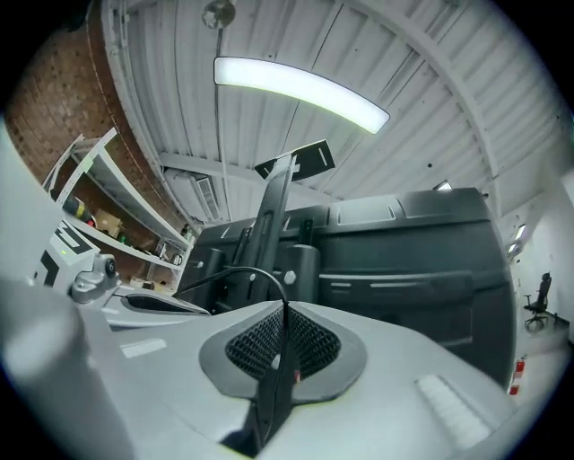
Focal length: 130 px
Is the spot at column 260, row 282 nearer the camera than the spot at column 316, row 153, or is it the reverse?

the spot at column 260, row 282

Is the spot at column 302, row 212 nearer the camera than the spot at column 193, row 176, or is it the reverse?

the spot at column 302, row 212

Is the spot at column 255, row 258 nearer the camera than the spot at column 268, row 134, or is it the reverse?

the spot at column 255, row 258

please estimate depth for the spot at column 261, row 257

about 24.1 centimetres

